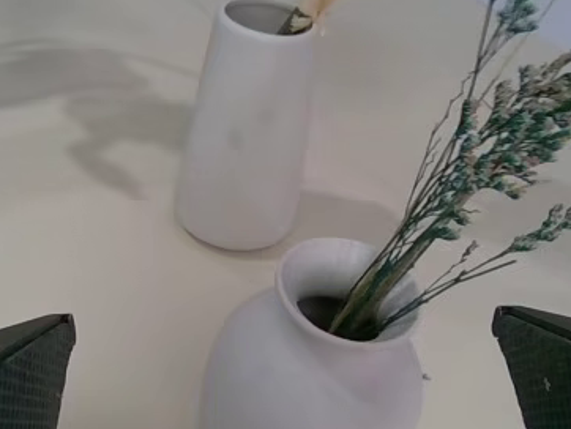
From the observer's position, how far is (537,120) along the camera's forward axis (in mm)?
166

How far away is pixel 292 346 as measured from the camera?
19.0 cm

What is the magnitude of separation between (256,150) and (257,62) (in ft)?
0.161

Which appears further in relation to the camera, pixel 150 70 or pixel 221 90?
pixel 150 70

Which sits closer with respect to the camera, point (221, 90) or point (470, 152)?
point (470, 152)

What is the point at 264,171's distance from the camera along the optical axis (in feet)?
1.152

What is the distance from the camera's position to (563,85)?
0.167 meters

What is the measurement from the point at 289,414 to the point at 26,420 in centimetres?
12.3

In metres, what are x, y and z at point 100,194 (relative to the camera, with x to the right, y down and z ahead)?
(-0.123, -0.013, 0.408)

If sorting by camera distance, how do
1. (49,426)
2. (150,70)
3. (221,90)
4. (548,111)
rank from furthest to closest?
(150,70) → (221,90) → (548,111) → (49,426)

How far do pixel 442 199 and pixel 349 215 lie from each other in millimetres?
256

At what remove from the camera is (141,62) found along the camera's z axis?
1.788 ft

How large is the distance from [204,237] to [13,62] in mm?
259

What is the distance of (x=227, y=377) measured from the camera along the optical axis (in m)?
0.204

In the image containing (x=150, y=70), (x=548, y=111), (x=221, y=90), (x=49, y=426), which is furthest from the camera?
(x=150, y=70)

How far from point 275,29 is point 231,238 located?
0.120 m

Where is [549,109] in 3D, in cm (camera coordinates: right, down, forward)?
(6.6, -2.6, 16.5)

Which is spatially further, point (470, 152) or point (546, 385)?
point (470, 152)

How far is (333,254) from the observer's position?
0.664 feet

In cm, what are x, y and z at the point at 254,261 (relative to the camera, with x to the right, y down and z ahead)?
(-2.0, 2.9, 38.7)

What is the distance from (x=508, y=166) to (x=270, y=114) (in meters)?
0.179

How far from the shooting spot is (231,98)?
325mm

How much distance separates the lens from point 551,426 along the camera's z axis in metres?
0.087
